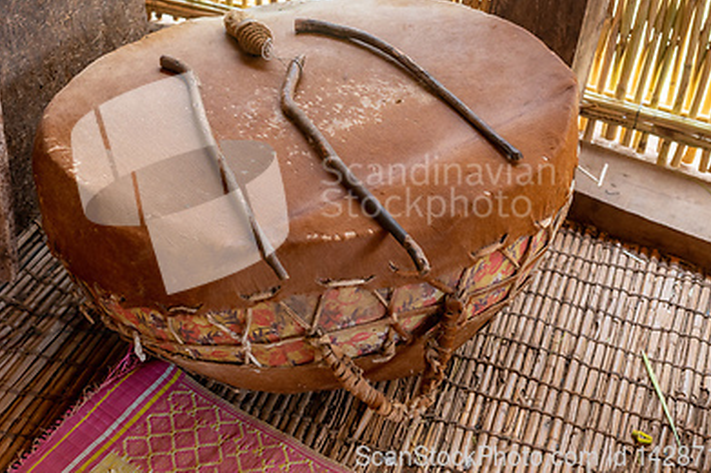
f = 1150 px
The real-world width of the ceremonial drum at pixel (311, 188) is close to 66 centimetres.
Weighing the ceremonial drum at pixel (311, 188) against the pink woven mat at pixel (164, 432) for camera distance, the nearer is the ceremonial drum.
Measured in 3D, the distance from the ceremonial drum at pixel (311, 188) to the curved wooden drumstick at pixel (350, 177) is 5 centimetres.
The curved wooden drumstick at pixel (350, 177) appears at a camera distance of 138 centimetres.
